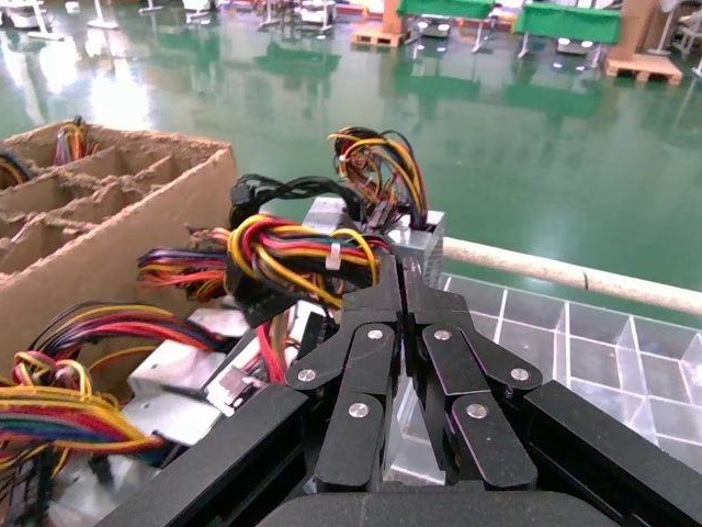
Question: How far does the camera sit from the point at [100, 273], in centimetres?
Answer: 42.4

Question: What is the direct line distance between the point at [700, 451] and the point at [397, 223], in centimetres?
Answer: 37.2

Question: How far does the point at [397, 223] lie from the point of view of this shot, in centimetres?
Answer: 49.9

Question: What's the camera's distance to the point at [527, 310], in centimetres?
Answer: 58.1

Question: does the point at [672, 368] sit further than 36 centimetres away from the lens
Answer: yes

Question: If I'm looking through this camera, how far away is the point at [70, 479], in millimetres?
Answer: 267

